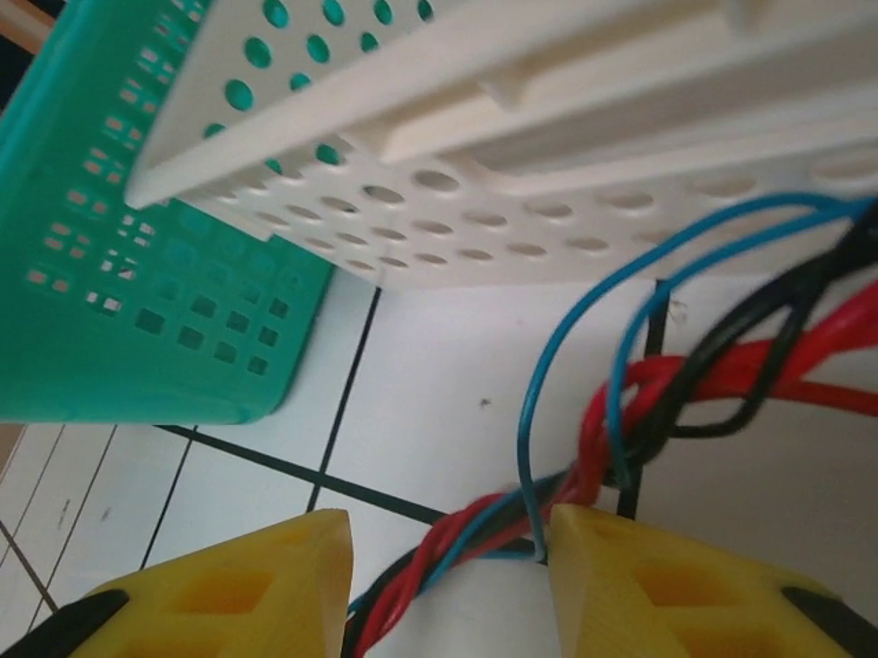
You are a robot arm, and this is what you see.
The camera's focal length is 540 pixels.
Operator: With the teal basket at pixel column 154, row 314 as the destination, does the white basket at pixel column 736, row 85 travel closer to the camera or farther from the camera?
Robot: farther
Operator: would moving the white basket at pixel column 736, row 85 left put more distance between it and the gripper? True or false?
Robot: false
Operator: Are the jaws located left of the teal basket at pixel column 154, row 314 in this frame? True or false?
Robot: false
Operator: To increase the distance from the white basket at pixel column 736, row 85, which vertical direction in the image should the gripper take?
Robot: down
